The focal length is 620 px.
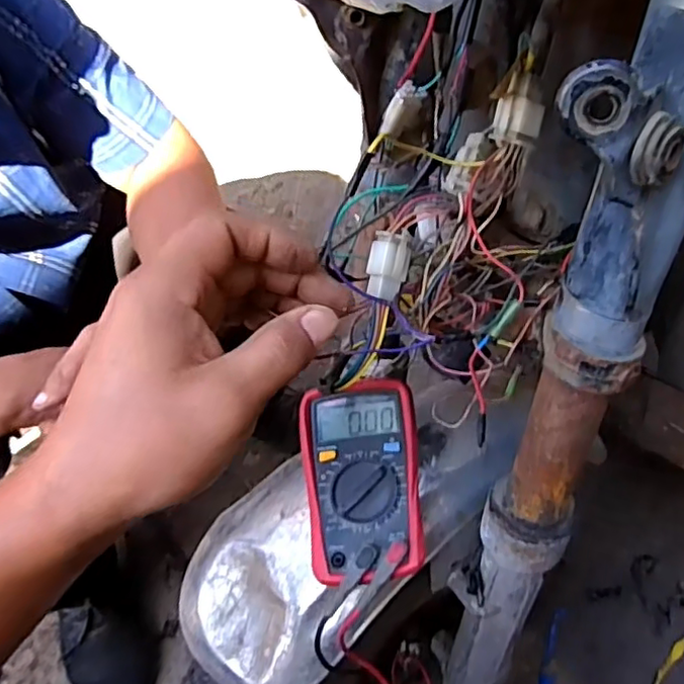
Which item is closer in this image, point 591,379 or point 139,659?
point 591,379

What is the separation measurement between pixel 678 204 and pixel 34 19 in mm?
571

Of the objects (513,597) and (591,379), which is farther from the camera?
(513,597)

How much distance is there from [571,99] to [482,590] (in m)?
0.370

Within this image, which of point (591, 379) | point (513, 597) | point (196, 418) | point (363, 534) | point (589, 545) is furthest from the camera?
point (589, 545)

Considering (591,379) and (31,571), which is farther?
(591,379)

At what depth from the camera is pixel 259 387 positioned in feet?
0.849

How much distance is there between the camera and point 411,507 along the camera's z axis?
40.6 cm

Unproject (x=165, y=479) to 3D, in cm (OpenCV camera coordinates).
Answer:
(-6.1, 5.1, 25.3)

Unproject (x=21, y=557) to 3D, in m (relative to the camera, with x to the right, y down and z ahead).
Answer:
(-0.108, 0.076, 0.251)

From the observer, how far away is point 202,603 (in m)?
0.481

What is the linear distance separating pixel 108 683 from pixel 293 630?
0.633 meters

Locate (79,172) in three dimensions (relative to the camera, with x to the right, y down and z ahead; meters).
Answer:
(-0.258, -0.176, 0.720)

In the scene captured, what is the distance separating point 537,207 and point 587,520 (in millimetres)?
673

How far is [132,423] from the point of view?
0.252 meters

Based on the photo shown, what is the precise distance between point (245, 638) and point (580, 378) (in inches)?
11.88

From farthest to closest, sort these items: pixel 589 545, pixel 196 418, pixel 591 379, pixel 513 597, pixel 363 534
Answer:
1. pixel 589 545
2. pixel 513 597
3. pixel 363 534
4. pixel 591 379
5. pixel 196 418

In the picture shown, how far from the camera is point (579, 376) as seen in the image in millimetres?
310

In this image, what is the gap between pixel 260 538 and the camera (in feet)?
1.513

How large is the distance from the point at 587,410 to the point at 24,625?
10.86 inches

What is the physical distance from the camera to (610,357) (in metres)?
0.302

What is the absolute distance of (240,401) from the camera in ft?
0.833

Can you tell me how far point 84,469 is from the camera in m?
0.250
